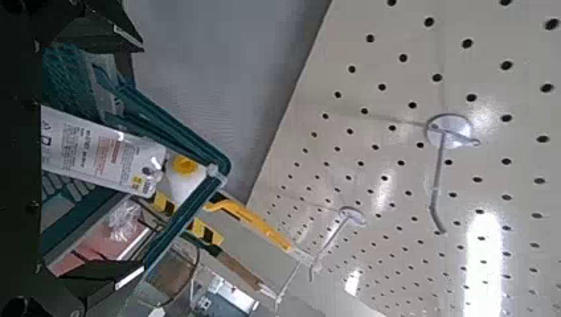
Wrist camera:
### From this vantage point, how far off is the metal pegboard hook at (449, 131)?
roughly 23.2 centimetres

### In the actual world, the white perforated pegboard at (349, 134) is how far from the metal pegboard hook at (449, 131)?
roughly 8.7 centimetres

